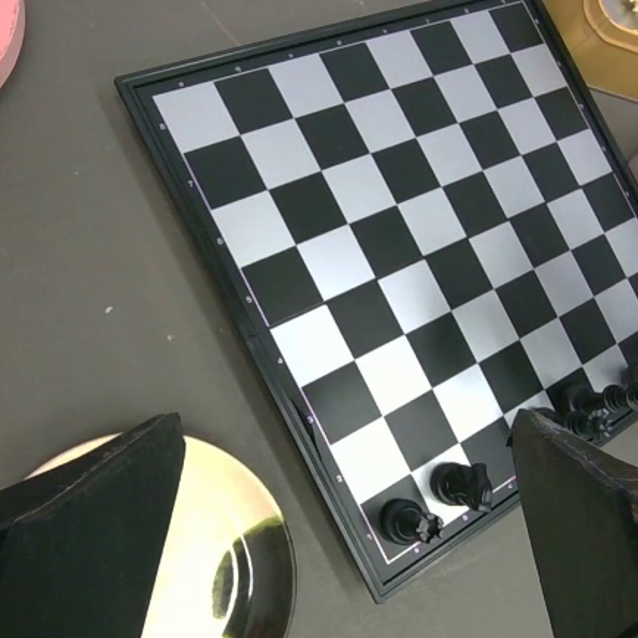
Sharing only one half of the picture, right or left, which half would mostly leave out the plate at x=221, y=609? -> right
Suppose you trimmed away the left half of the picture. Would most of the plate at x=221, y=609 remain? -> no
